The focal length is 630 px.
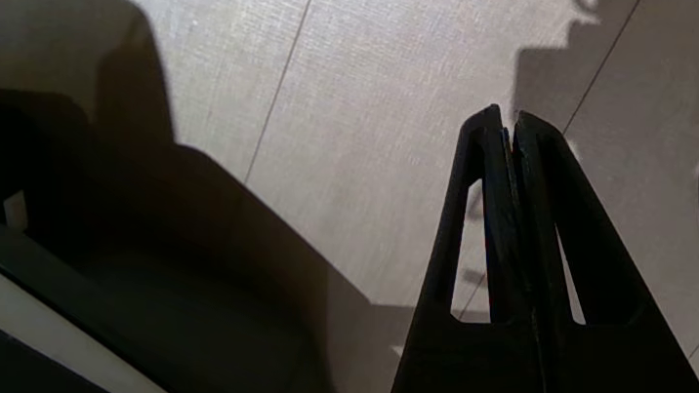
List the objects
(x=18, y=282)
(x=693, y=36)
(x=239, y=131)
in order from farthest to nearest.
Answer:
(x=239, y=131) > (x=693, y=36) > (x=18, y=282)

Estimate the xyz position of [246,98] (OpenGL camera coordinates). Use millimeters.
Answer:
(-71, 70, -464)

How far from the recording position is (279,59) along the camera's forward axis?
1.464ft

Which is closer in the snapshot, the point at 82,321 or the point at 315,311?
the point at 82,321

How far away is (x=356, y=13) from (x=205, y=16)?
0.102 metres

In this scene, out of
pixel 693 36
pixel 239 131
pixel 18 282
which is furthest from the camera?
pixel 239 131

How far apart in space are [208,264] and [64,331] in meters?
0.221

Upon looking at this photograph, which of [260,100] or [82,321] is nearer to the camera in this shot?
[82,321]

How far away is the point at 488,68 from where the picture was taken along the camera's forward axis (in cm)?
42.3

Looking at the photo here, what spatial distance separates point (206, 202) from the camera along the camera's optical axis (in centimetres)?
51.1

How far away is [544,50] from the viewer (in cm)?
41.0

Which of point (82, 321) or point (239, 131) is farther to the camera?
point (239, 131)

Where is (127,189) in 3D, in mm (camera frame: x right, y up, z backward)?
(-165, 7, -515)

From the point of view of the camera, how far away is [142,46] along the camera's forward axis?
0.458 meters

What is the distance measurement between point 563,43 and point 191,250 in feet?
1.080

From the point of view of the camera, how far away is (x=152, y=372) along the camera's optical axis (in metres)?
0.334

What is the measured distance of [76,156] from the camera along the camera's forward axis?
0.509 metres

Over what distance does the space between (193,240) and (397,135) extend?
188 mm

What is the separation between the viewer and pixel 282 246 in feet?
1.700

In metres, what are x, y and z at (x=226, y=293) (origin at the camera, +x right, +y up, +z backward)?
(-0.091, -0.074, -0.519)

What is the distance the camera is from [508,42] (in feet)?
1.351

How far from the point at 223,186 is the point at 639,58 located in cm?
32.0

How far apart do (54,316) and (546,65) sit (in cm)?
31.8
